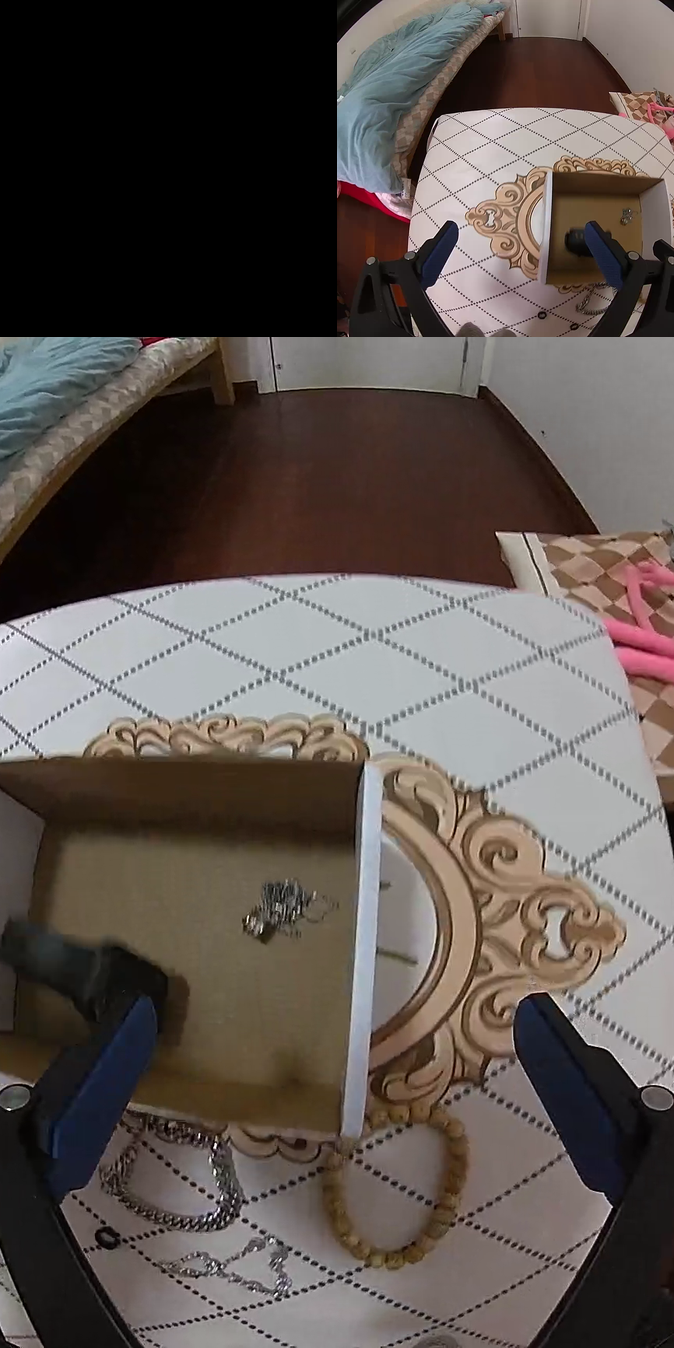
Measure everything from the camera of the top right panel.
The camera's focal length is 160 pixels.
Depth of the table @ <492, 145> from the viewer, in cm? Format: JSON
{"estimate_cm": 28.3}
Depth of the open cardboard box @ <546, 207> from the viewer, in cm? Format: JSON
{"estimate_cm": 15.3}
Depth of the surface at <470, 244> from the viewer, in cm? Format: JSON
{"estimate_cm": 21.2}
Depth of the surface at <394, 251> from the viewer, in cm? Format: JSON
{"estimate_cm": 65.7}
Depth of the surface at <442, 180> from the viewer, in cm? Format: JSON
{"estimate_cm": 26.5}
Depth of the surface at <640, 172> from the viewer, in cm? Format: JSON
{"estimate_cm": 21.8}
